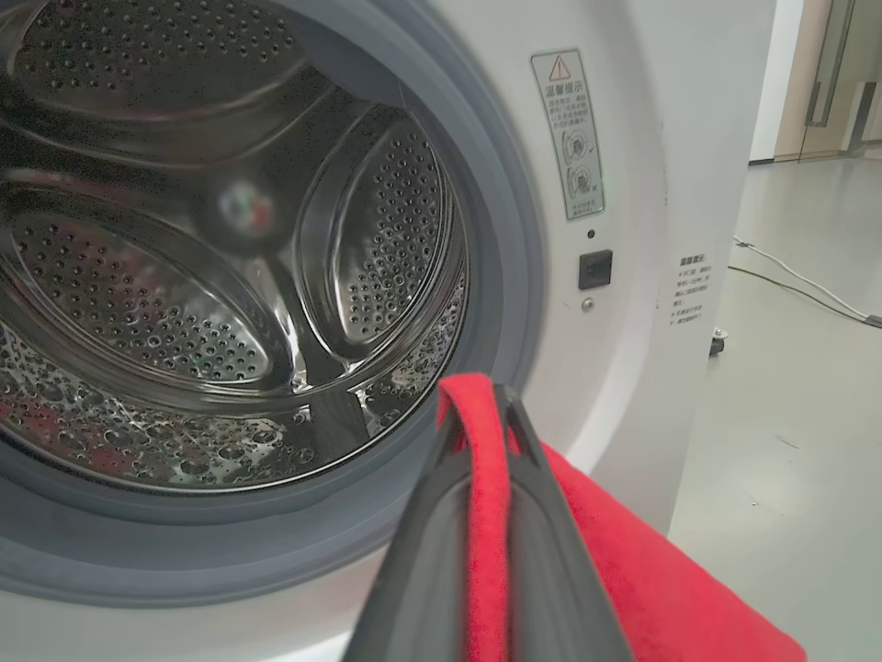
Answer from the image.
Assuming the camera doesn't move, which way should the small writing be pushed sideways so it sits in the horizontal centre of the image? Left
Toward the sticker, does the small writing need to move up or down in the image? Up
